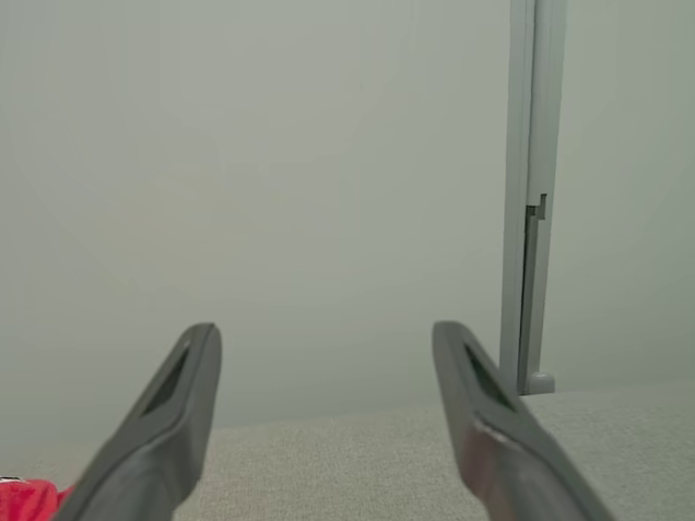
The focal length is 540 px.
Between pixel (448, 60) and pixel (614, 311), the greater distance from the camera belongs to pixel (614, 311).
Between pixel (63, 77) and pixel (576, 265), the one more in the foreground is pixel (63, 77).
A straight line from pixel (14, 338) to pixel (448, 60) would be 640 mm long.
The camera sees pixel (14, 338) at a depth of 669 mm.
Relative to the camera, pixel (109, 128) sits at a depth of 614 mm.
The distance from the camera to pixel (83, 163) is 621 mm.
